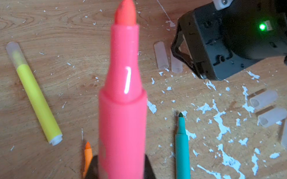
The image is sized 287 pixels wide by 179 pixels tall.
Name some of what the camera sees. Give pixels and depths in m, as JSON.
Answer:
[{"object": "red-pink felt-tip pen", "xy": [123, 73], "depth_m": 0.053}]

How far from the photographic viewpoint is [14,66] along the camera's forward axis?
23.3 cm

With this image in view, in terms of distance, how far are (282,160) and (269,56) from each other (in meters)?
0.18

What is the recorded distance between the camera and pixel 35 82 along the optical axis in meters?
0.23

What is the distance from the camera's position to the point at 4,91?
0.22m

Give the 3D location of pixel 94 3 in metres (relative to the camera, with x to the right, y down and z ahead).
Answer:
(-0.080, -0.133, 0.300)

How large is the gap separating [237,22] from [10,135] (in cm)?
25.1

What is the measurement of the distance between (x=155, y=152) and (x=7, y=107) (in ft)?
0.59

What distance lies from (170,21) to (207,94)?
0.12 meters

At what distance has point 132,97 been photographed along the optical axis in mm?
55

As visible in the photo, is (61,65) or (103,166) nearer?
(103,166)

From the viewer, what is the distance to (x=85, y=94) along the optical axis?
9.79 inches

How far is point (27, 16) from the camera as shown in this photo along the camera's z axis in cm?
26.0

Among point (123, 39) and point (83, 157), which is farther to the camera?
point (83, 157)

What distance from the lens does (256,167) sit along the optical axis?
28.0 cm

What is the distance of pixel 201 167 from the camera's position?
26.1 centimetres

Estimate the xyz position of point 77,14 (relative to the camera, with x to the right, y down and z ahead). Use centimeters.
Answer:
(-10.3, -10.9, 28.4)

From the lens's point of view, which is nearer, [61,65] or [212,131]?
[61,65]
